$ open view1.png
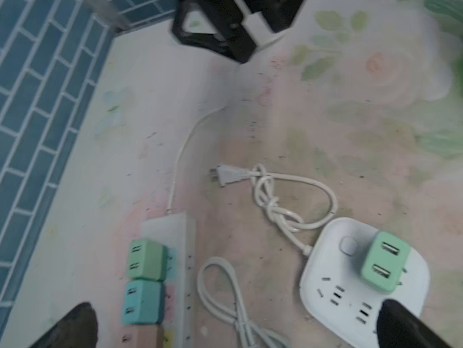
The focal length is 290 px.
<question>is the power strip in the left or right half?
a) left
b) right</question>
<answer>b</answer>
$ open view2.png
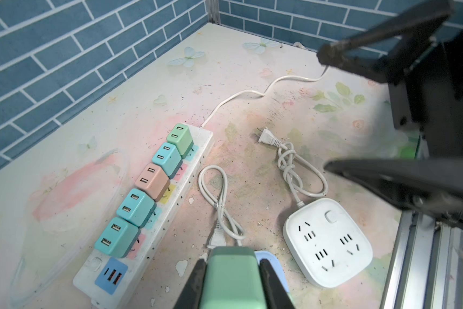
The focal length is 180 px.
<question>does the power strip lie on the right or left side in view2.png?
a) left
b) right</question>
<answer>a</answer>
